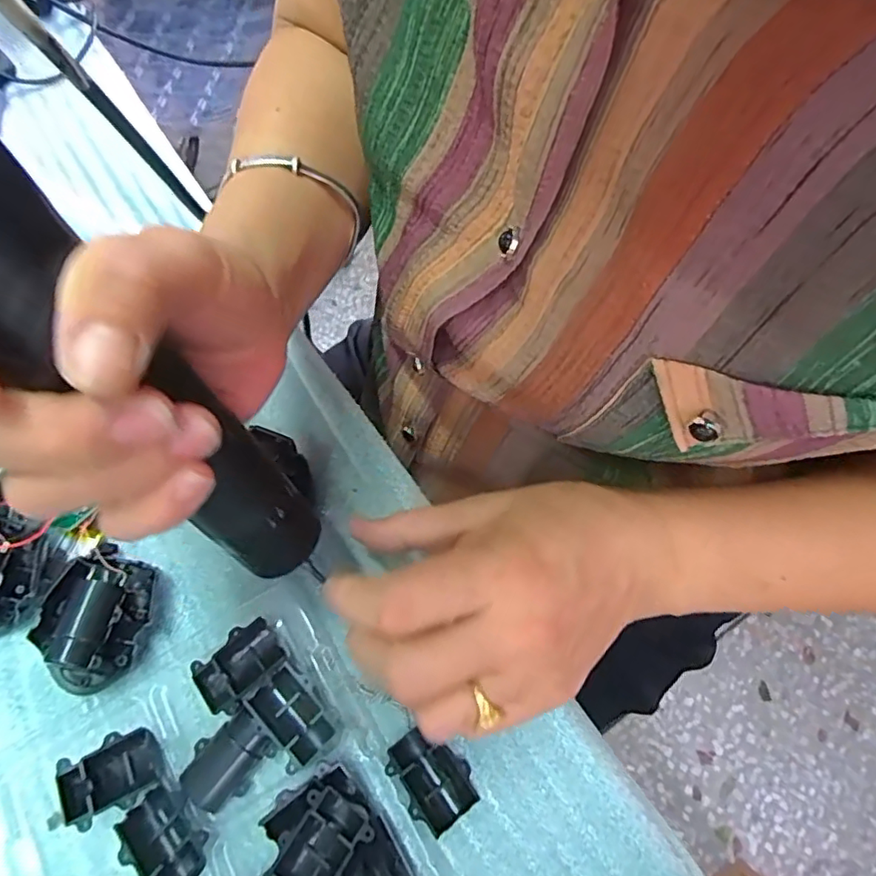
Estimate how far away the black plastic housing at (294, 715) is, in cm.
24.8
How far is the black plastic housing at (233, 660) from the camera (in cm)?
25.7
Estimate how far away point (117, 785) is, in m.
0.234
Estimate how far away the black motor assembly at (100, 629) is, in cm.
26.9
